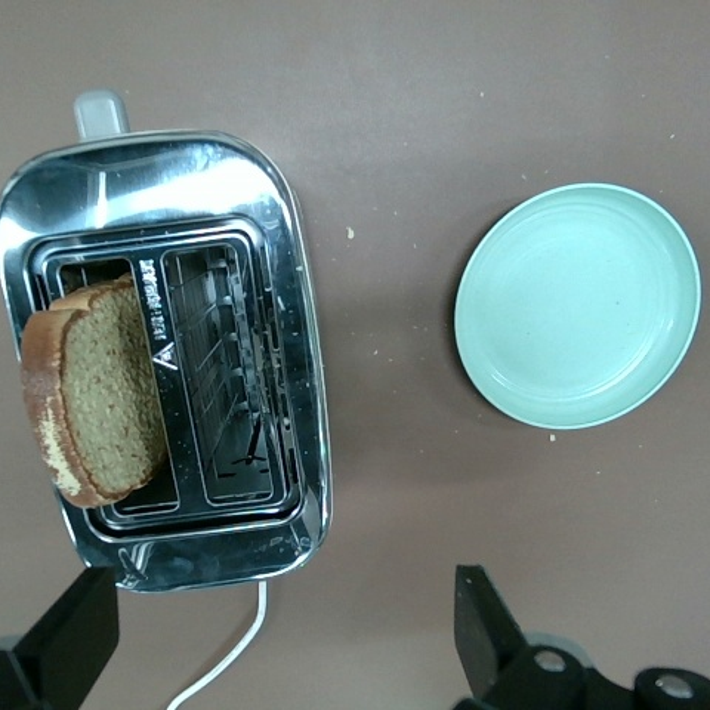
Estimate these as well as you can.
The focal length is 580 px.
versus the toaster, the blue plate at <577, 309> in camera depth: farther
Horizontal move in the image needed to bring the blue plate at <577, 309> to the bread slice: left.
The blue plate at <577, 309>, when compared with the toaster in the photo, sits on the right.
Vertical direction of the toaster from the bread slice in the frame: up
